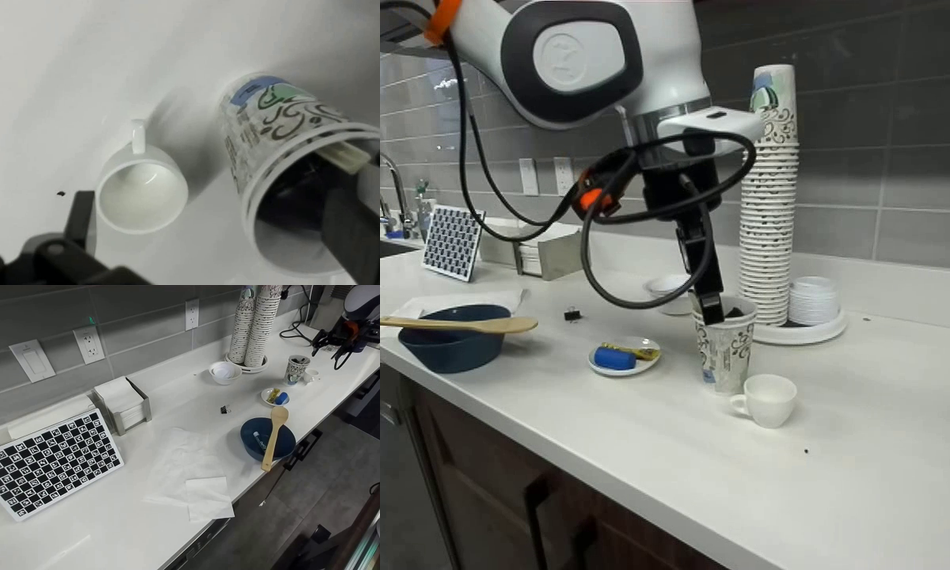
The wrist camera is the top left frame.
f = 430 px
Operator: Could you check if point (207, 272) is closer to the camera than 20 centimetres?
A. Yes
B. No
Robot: B
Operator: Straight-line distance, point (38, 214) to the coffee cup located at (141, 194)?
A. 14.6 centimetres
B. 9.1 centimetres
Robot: B
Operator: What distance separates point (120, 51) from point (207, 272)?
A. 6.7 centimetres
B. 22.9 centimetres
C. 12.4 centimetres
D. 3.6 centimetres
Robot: B
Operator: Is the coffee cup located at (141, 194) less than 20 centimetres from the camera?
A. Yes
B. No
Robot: B
